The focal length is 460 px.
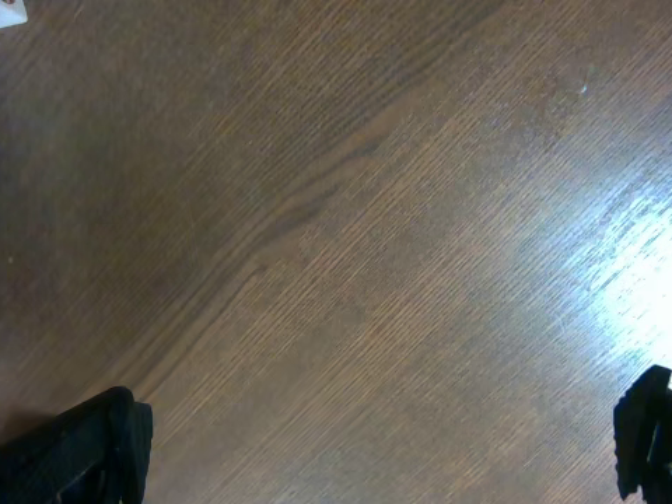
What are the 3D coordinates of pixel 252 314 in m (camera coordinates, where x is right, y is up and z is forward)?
(-0.049, -0.037, 0.272)

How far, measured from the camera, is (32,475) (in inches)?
2.59

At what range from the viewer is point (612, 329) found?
25.9 cm

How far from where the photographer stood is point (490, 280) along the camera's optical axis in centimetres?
26.1

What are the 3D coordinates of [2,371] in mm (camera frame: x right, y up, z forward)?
(-202, -73, 286)

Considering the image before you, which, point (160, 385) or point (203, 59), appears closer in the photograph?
point (203, 59)

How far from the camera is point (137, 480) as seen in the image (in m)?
0.092

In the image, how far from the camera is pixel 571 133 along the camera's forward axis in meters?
0.248

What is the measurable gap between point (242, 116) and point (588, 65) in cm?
19.5

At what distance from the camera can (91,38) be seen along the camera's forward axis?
0.851 ft

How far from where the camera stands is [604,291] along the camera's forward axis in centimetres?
25.7

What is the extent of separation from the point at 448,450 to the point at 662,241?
17.7cm

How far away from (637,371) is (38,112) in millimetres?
382

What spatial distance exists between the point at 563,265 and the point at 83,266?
281 millimetres

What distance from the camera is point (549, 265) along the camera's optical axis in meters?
0.257

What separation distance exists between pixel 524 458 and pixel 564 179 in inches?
6.70

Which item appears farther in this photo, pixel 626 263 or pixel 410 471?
pixel 410 471

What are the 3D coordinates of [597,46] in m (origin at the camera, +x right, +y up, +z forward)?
(0.145, 0.114, 0.242)

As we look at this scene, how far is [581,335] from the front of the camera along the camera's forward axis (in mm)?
261

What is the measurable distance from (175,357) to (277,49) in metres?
0.188
